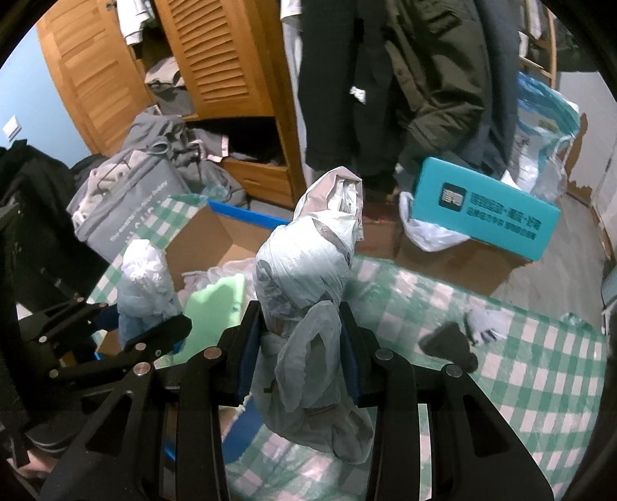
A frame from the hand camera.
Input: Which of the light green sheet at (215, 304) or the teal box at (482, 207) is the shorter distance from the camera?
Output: light green sheet
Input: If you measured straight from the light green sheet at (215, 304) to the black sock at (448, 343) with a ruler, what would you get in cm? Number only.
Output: 26.9
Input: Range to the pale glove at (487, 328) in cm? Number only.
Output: 23.1
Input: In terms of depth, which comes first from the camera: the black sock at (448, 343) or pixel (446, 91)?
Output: black sock at (448, 343)
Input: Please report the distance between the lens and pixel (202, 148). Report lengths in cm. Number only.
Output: 88.7
